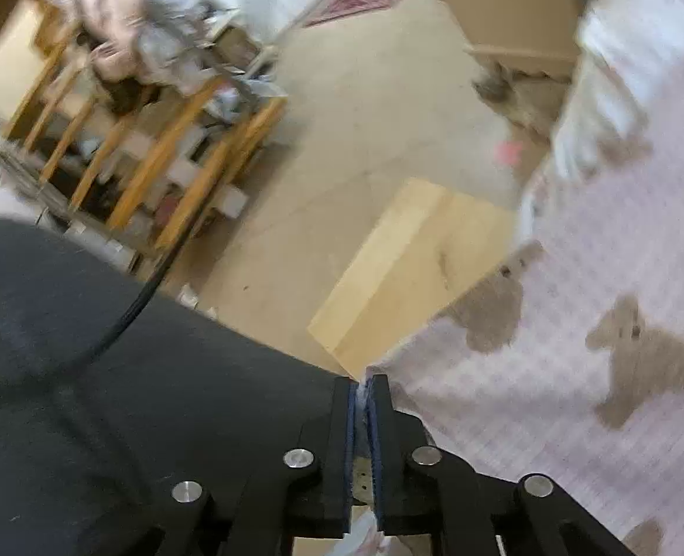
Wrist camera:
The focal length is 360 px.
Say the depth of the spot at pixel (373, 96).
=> about 1.21 m
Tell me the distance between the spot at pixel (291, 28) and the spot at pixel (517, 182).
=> about 2.14 m
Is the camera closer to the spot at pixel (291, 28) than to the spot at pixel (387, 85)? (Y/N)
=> N
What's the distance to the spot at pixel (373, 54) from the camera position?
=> about 1.35 m
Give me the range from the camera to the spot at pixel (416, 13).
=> about 1.32 m
